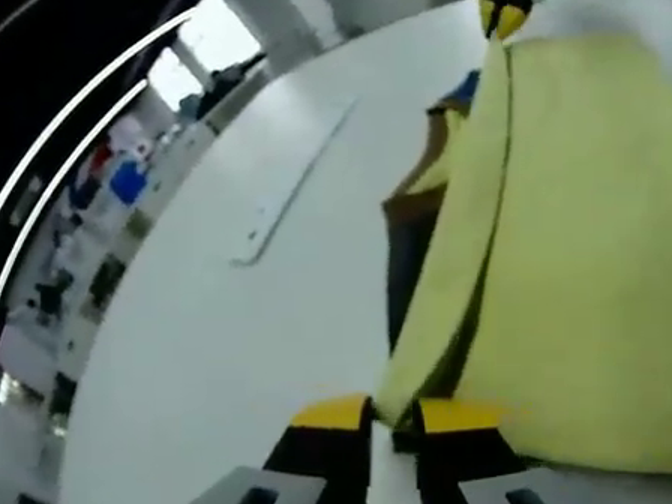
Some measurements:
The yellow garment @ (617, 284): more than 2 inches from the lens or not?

yes

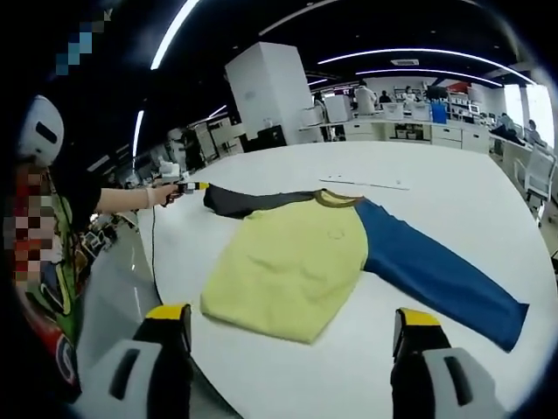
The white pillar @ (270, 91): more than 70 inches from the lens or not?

yes

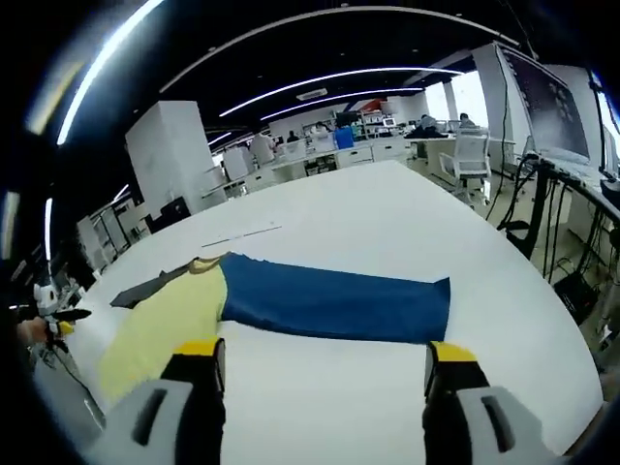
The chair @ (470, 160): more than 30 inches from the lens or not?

yes

